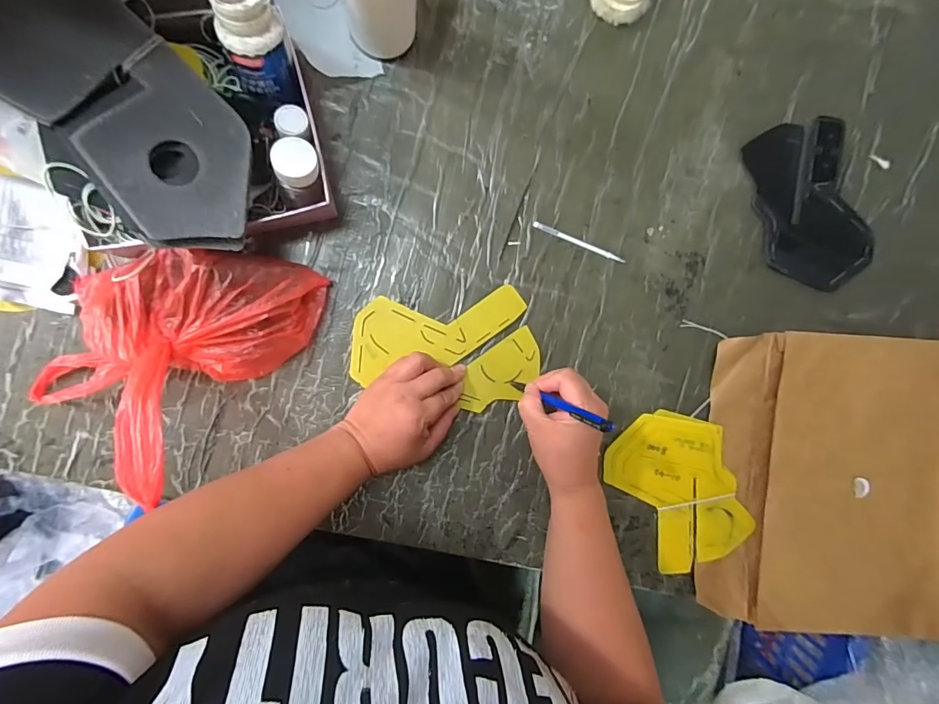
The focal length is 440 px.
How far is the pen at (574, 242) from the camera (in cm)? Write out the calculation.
Edge pixels: (532, 223), (625, 262)
Physical size across the line of sight ≈ 11.1 cm
Apparent size = √((625 - 532)² + (262 - 223)²) = 101 px
Distance = focal length × physical size / apparent size = 440 × 11.1 / 101 = 48.4 cm
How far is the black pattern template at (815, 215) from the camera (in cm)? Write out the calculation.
Edge pixels: (788, 123), (829, 292)
Physical size across the line of sight ≈ 19.9 cm
Apparent size = √((829 - 788)² + (292 - 123)²) = 174 px
Distance = focal length × physical size / apparent size = 440 × 19.9 / 174 = 50.3 cm
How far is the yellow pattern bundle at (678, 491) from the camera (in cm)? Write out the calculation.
Edge pixels: (638, 416), (725, 557)
Physical size across the line of sight ≈ 19.2 cm
Apparent size = √((725 - 638)² + (557 - 416)²) = 166 px
Distance = focal length × physical size / apparent size = 440 × 19.2 / 166 = 50.9 cm
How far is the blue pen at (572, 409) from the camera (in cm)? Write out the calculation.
Edge pixels: (540, 399), (613, 425)
Physical size across the line of sight ≈ 7.4 cm
Apparent size = √((613 - 540)² + (425 - 399)²) = 77 px
Distance = focal length × physical size / apparent size = 440 × 7.4 / 77 = 42.3 cm
